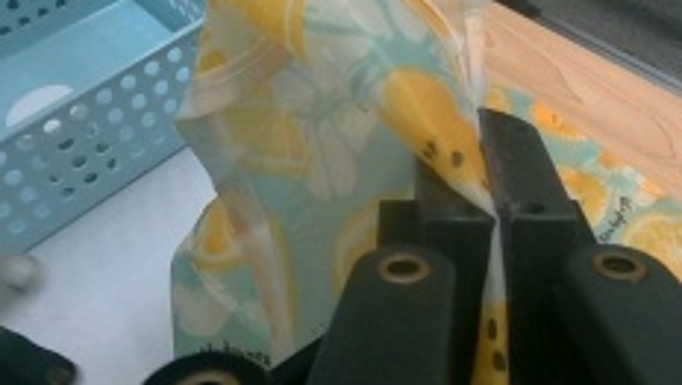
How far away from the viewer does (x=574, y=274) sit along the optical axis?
68 mm

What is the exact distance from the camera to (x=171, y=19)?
498mm

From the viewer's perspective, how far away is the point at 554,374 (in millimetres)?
75

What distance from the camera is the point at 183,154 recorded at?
0.421 meters

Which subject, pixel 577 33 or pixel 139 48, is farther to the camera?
pixel 577 33

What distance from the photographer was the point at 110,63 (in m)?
0.493

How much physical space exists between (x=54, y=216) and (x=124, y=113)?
73 mm

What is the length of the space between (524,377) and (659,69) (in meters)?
1.322

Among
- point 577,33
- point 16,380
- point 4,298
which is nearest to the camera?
point 4,298

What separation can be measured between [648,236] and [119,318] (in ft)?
0.924

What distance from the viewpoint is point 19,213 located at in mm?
371

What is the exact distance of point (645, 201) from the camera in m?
0.339

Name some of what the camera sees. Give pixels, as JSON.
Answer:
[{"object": "bag", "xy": [336, 54]}]

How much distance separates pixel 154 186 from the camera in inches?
16.08

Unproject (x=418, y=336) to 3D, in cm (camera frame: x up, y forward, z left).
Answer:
(-1.4, 6.2, -0.8)

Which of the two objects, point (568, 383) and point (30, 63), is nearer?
point (568, 383)

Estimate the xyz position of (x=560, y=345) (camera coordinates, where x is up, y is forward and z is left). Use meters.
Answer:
(-0.018, 0.074, -0.026)

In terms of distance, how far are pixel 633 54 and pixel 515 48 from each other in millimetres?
956
